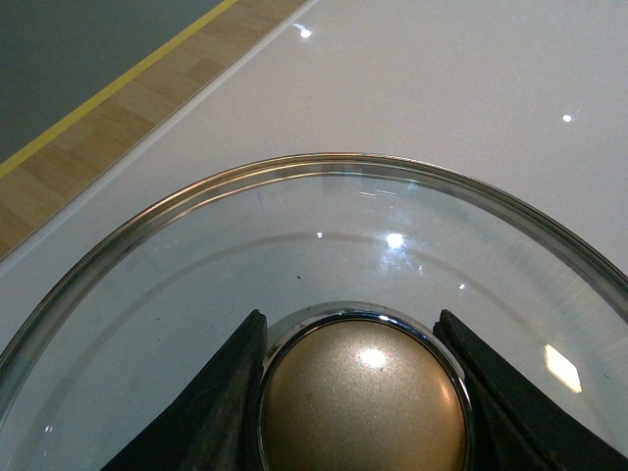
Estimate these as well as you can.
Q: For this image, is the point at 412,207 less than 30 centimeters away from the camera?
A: yes
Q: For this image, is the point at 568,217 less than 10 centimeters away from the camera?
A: no
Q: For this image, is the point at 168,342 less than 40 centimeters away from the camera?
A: yes
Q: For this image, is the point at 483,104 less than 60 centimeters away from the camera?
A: yes
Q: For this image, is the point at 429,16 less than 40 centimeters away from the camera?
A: yes
